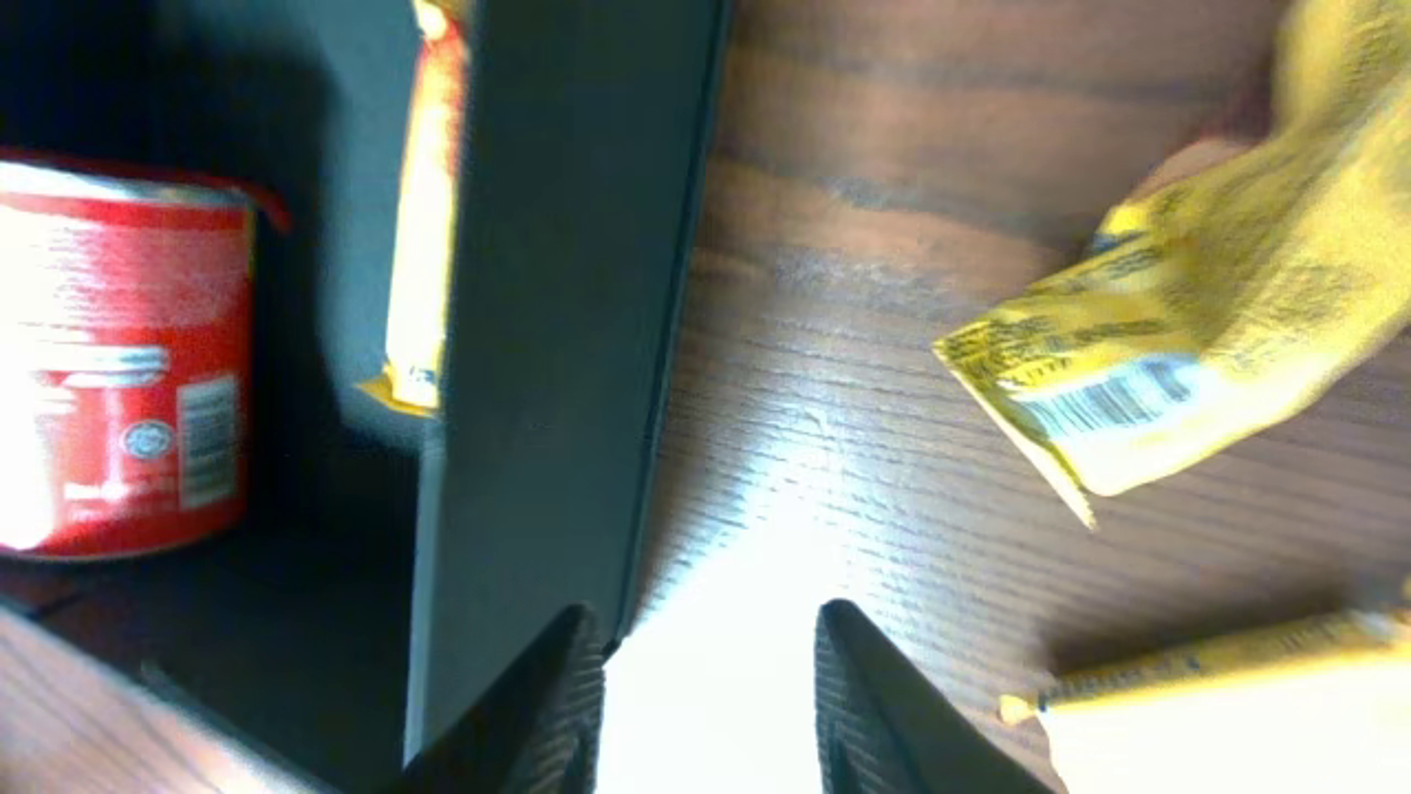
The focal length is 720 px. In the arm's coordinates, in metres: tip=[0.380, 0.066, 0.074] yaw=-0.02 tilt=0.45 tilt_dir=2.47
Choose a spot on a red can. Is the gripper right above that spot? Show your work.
Red can: pixel (124, 250)
Where the gripper would land: (823, 487)
Error right in the image: about -0.168 m
Error up in the image: about 0.057 m
Image right, in the arm's axes = (cos(yaw), sin(yaw)) = (cos(-0.02), sin(-0.02)) = (1.000, -0.020)
Image up, in the arm's axes = (-sin(yaw), cos(yaw)) = (0.020, 1.000)
Move = error right * image right + error up * image up = -0.168 * (1.000, -0.020) + 0.057 * (0.020, 1.000) = (-0.167, 0.060) m
New position = tip + move = (0.380, 0.066) + (-0.167, 0.060) = (0.213, 0.126) m
Length of the move = sqrt((-0.167)^2 + 0.060^2) = 0.177 m
Lined up (within 0.02 m)? 0.177 >= 0.02, so no
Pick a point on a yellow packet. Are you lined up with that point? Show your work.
Yellow packet: pixel (1237, 296)
Where the gripper would land: (823, 487)
Error right in the image: about 0.067 m
Error up in the image: about 0.047 m
Image right, in the arm's axes = (cos(yaw), sin(yaw)) = (cos(-0.02), sin(-0.02)) = (1.000, -0.020)
Image up, in the arm's axes = (-sin(yaw), cos(yaw)) = (0.020, 1.000)
Move = error right * image right + error up * image up = 0.067 * (1.000, -0.020) + 0.047 * (0.020, 1.000) = (0.068, 0.046) m
New position = tip + move = (0.380, 0.066) + (0.068, 0.046) = (0.448, 0.112) m
Length of the move = sqrt(0.068^2 + 0.046^2) = 0.082 m
Lined up (within 0.02 m)? 0.082 >= 0.02, so no
